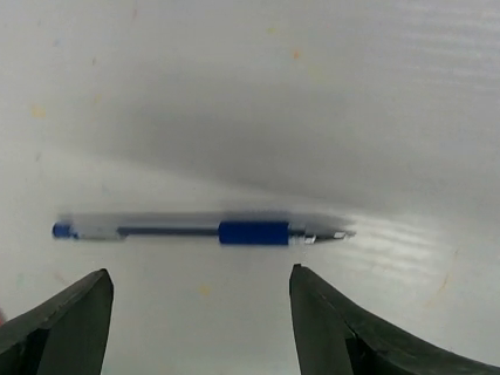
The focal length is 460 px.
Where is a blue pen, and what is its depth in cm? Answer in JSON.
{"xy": [235, 232], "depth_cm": 19.5}
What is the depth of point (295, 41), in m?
0.164
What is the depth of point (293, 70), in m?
0.168
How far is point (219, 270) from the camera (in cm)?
20.8
